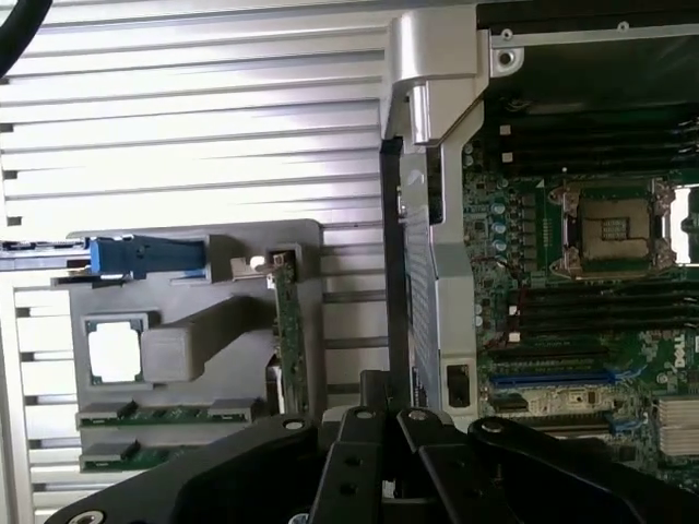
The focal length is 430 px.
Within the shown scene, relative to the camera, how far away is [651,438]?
340 mm

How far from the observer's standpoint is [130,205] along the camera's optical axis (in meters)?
0.37

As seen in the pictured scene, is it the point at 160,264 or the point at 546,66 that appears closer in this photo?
the point at 546,66

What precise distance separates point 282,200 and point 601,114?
261mm

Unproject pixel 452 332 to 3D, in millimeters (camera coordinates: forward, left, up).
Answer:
(192, -46, -29)

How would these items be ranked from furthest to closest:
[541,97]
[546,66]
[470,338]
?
[541,97], [546,66], [470,338]

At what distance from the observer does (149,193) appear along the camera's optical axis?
0.37 metres

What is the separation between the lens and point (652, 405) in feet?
1.11

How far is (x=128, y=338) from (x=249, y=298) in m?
0.10

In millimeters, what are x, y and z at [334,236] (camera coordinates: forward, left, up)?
(364, 12, 26)

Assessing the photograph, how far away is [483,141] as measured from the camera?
0.33 metres

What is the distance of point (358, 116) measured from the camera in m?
0.36

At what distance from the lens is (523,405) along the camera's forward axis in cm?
34.3

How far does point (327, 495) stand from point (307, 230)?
0.966 ft

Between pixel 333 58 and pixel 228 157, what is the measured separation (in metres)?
0.12

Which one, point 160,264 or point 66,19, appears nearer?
point 160,264

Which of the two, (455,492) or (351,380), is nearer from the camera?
(455,492)

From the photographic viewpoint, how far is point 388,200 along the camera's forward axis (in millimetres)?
343

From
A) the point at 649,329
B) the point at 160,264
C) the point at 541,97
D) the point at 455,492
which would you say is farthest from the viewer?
the point at 649,329

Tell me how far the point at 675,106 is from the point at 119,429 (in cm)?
50.5

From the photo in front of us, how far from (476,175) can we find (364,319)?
14.8 cm

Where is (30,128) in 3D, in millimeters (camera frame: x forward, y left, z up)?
(371, 278, 121)

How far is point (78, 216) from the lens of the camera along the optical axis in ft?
1.22
